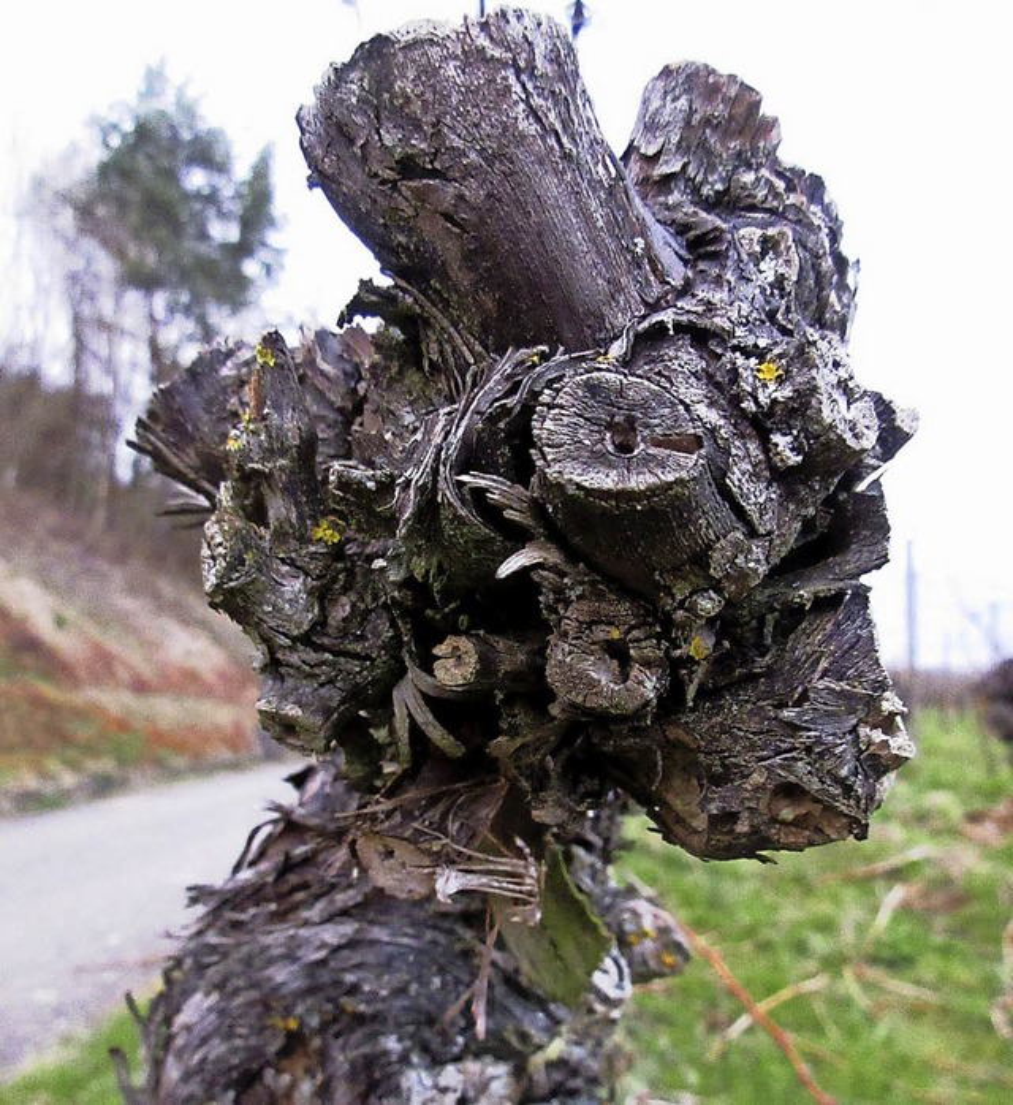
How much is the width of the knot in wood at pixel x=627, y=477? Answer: approximately 3.0cm
